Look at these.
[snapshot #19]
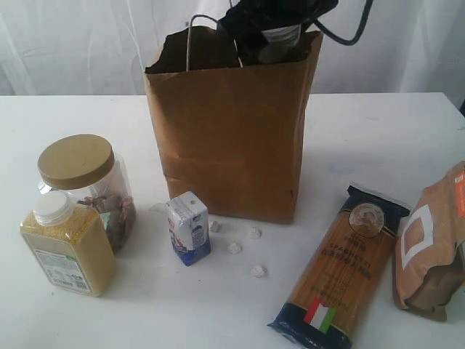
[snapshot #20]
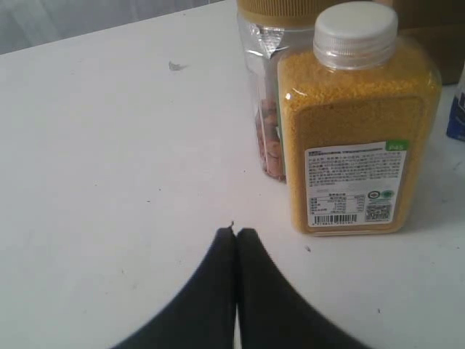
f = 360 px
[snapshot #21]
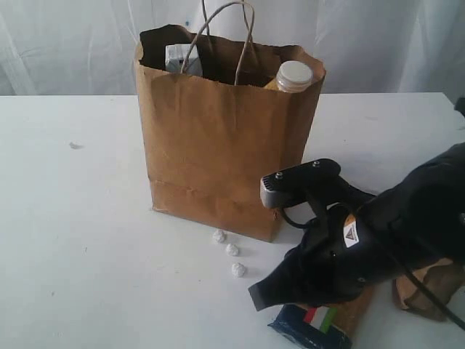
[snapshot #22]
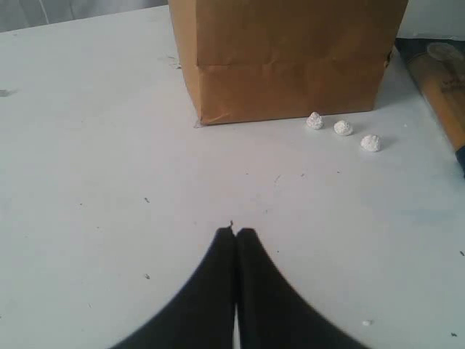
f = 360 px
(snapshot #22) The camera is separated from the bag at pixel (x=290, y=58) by 0.363m.
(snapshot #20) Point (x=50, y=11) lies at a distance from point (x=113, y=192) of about 0.550m.
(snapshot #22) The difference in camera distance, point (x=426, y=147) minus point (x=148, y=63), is -0.139m.
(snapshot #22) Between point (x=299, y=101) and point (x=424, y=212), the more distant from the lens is point (x=299, y=101).
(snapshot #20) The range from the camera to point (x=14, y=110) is 0.492m.
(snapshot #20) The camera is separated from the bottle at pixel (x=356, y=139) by 0.200m.
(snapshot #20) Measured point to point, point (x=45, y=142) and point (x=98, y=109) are 0.075m apart.
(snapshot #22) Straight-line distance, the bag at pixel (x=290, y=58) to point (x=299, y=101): 0.058m.
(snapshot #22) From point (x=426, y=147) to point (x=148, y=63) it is 0.382m.
